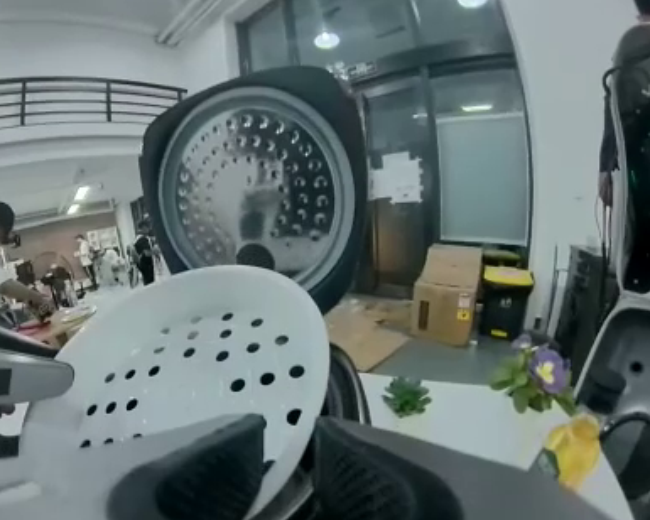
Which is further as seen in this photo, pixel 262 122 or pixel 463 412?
pixel 463 412

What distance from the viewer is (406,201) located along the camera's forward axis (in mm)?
2726

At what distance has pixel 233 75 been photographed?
3.34m

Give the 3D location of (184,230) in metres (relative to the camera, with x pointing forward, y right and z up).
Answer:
(0.285, -0.170, 0.040)

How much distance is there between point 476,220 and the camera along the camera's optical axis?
2404 mm

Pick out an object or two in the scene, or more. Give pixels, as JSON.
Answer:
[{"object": "tray", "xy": [189, 350]}]

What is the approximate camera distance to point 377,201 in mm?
2889

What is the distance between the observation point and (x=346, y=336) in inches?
83.71

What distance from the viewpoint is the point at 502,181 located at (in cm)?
220.0

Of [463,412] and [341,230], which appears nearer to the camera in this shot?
[341,230]

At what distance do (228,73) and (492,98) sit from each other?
3413mm

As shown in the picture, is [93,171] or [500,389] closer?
[500,389]

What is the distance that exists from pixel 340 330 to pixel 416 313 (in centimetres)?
69.0

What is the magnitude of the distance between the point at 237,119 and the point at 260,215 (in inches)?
4.01

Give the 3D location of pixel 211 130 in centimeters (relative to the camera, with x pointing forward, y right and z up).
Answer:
(24.3, -11.5, 14.0)

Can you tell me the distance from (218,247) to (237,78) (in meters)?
0.18

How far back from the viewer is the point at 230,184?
0.26m

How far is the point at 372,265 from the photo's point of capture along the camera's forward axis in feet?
10.10
